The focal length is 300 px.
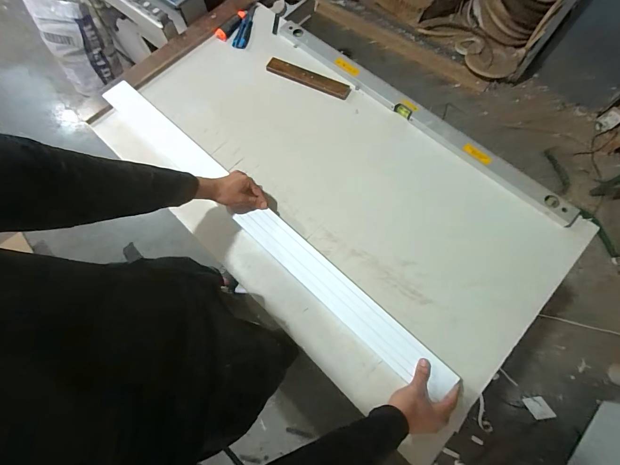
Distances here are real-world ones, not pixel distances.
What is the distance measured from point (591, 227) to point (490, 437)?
3.165 ft

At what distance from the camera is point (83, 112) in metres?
2.015

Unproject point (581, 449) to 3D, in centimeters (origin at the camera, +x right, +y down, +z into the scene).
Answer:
(95.9, 76.9, 104.9)

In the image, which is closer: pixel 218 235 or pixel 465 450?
pixel 218 235

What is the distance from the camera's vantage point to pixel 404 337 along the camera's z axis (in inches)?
23.79

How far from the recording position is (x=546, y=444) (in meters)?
1.110

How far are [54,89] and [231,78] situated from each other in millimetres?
1823

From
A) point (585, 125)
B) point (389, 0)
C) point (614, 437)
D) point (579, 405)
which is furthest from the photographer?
point (389, 0)

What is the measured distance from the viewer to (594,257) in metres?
1.471

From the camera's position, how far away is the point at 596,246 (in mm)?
1479

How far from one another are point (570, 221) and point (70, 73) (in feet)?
7.598

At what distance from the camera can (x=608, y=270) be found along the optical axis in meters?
1.441

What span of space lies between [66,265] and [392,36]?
223.1cm

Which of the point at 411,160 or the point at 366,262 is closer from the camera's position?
the point at 366,262

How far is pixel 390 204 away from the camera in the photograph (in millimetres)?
842

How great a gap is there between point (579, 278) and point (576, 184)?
1.643 feet

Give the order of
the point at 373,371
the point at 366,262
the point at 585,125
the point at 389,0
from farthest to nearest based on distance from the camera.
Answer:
the point at 389,0
the point at 585,125
the point at 366,262
the point at 373,371

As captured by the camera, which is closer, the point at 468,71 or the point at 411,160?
the point at 411,160

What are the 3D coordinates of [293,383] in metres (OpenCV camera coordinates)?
(-0.078, 0.702, 1.380)

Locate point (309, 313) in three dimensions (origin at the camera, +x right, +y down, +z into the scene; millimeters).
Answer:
(-2, 182, 668)

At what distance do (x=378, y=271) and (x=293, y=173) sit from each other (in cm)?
34.9

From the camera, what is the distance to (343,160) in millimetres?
853

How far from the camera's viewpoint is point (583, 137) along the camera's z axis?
5.383ft
